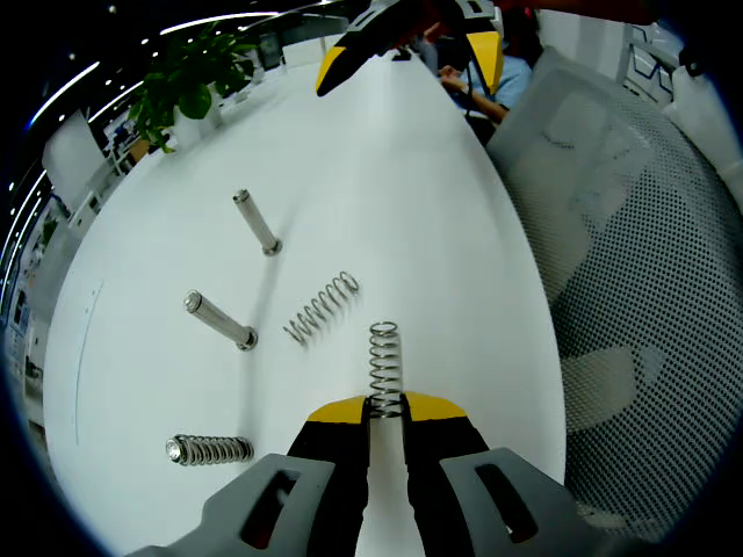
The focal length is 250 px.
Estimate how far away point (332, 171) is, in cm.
23.5
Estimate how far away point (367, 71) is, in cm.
54.4
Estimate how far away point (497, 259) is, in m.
0.165
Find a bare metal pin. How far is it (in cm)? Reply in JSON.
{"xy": [272, 244], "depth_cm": 18.0}
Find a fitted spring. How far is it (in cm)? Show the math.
Pixel: (386, 360)
Edges: (370, 369), (401, 369)
Span in pixels = 401 - 370 = 31 px
Physical span ≈ 1.7 cm
Depth = focal length * physical span / span in pixels = 250 * 1.7 / 31 = 13.7 cm
